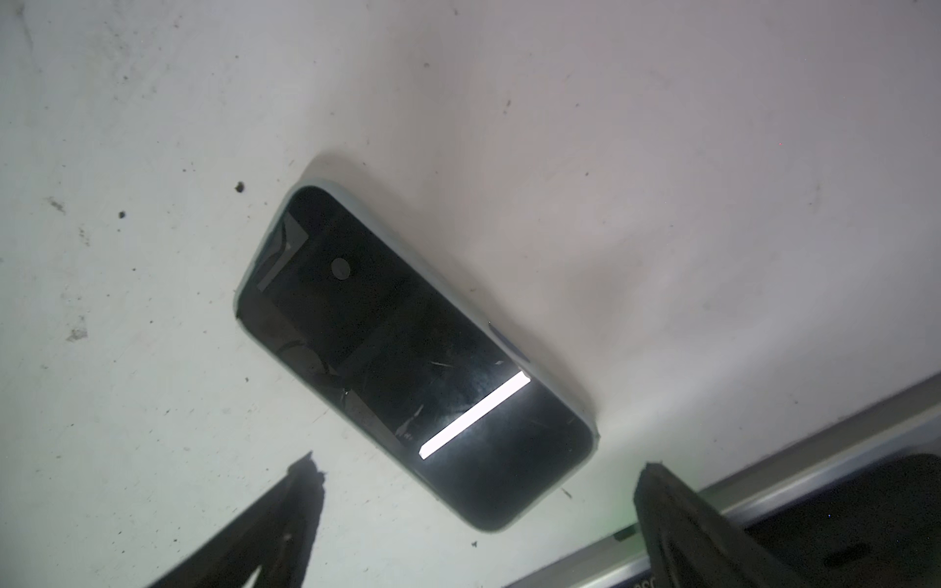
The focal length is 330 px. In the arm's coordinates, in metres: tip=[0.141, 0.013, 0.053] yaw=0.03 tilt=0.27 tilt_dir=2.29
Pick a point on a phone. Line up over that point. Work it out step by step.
Phone: pixel (344, 303)
Where the gripper would land: (491, 394)
Gap right in the picture ≈ -0.059 m
Gap up in the picture ≈ 0.034 m
Picture right, in the arm's axes = (cos(yaw), sin(yaw)) = (cos(0.03), sin(0.03)) = (1.000, 0.030)
Picture up, in the arm's axes = (-sin(yaw), cos(yaw)) = (-0.030, 1.000)
Move = gap right * picture right + gap up * picture up = -0.059 * (1.000, 0.030) + 0.034 * (-0.030, 1.000) = (-0.060, 0.032) m
Target = tip + move = (0.141, 0.013) + (-0.060, 0.032) = (0.081, 0.045) m
Distance to move = sqrt((-0.060)^2 + 0.032^2) = 0.068 m
Lined up before moving (within 0.02 m)? 0.068 >= 0.02, so no
